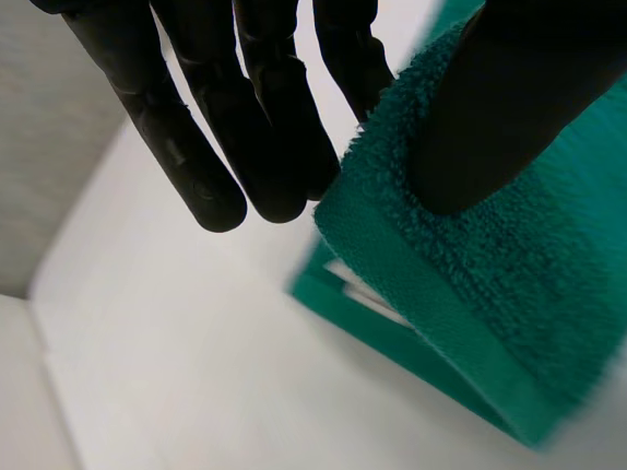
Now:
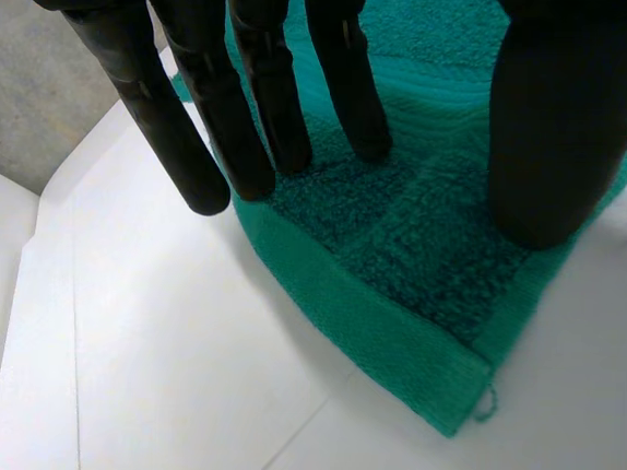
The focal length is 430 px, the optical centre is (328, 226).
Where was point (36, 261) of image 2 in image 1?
[68, 366]
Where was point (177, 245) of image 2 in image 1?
[202, 348]
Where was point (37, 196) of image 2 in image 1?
[25, 301]
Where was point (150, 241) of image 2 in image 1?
[178, 346]
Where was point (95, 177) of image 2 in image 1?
[96, 287]
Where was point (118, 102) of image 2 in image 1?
[81, 204]
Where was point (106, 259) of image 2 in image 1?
[143, 361]
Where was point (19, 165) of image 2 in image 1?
[4, 278]
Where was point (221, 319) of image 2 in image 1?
[253, 397]
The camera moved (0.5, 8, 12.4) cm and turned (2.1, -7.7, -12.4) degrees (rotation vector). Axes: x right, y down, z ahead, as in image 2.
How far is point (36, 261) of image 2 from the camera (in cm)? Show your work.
Match in image 1: (68, 366)
Lens distortion: small
Corrected for the turn = (68, 366) rotated by (-2.1, 7.7, 12.4) degrees = (116, 323)
Shift in x = 116 - 36 = 80 px
Pixels from centre = 116 - 328 = -212 px
Depth = (focal length × move right - pixels from centre × move ahead) / shift = (430 × 0.5 - (-212) × 12.4) / 80 = (215 - (-2628.8)) / 80 = 2843.8 / 80 = 35.5 cm
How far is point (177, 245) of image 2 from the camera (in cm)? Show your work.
Match in image 1: (202, 348)
Lens distortion: small
Corrected for the turn = (202, 348) rotated by (-2.1, 7.7, 12.4) degrees = (237, 338)
Shift in y = 338 - 245 = 93 px
Pixels from centre = 338 - 226 = 112 px
Depth = (focal length × move down - pixels from centre × move ahead) / shift = (430 × 8 - 112 × 12.4) / 93 = (3440 - 1388.8) / 93 = 2051.2 / 93 = 22.1 cm
